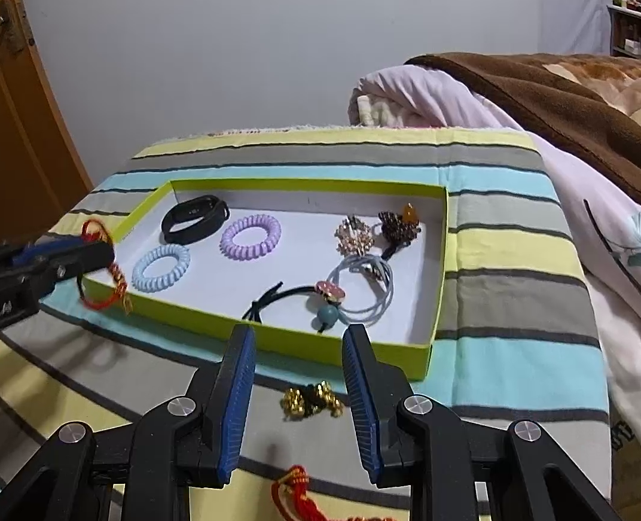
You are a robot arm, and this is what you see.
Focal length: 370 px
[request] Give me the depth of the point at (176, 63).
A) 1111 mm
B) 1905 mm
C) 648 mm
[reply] A)
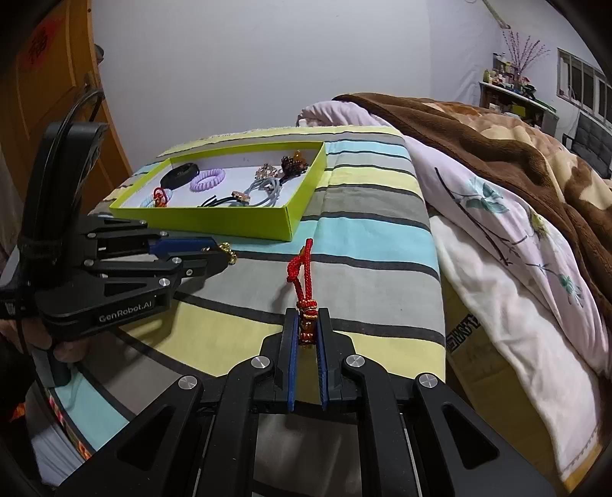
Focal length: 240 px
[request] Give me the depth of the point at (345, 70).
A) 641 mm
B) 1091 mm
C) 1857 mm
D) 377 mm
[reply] B)
